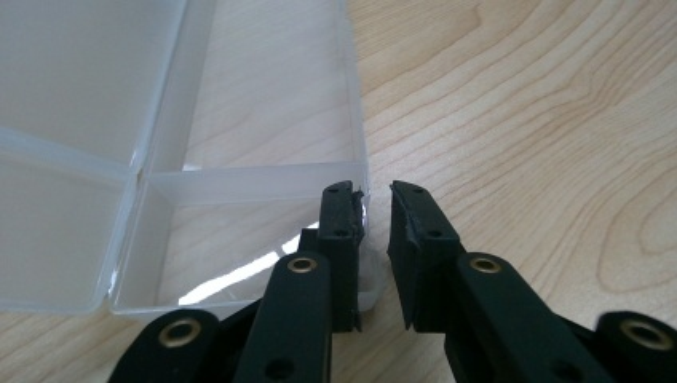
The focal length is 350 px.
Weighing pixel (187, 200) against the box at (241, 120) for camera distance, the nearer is pixel (187, 200).
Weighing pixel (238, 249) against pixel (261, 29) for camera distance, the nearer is pixel (238, 249).
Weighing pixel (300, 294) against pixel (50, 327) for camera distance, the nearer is pixel (300, 294).
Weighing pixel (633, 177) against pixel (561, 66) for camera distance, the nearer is pixel (633, 177).
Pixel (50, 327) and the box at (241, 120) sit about 0.09 metres from each other.
